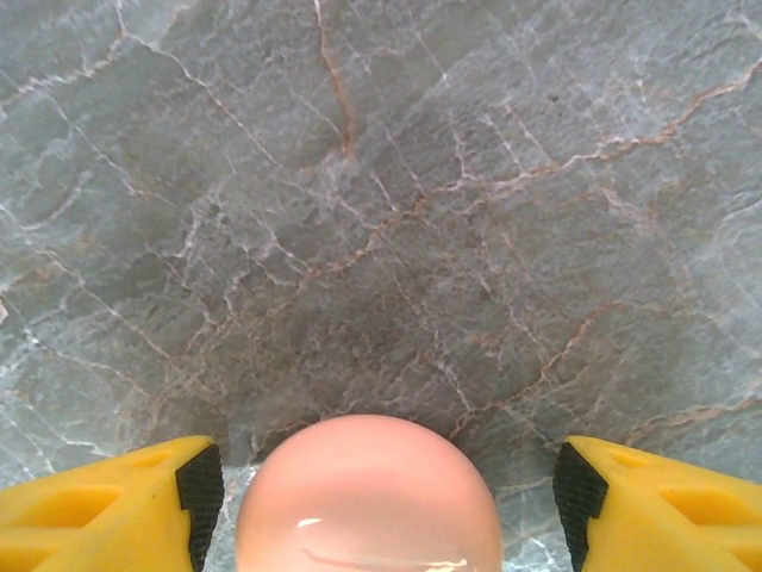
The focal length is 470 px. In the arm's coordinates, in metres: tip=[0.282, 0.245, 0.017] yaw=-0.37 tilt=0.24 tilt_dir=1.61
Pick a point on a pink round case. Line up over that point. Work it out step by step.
Pink round case: pixel (369, 505)
Where the gripper would land: (387, 457)
Offset right in the image ≈ -0.001 m
Offset up in the image ≈ 0.004 m
Image right, in the arm's axes = (cos(yaw), sin(yaw)) = (cos(-0.37), sin(-0.37)) = (0.932, -0.362)
Image up, in the arm's axes = (-sin(yaw), cos(yaw)) = (0.362, 0.932)
Move = offset right · image right + offset up · image up = -0.001 · (0.932, -0.362) + 0.004 · (0.362, 0.932) = (0.001, 0.004) m
Goal = tip + move = (0.282, 0.245) + (0.001, 0.004) = (0.283, 0.249) m
Length of the move = √(0.001² + 0.004²) = 0.004 m
Lined up already (within 0.02 m)? 0.004 < 0.02, so yes
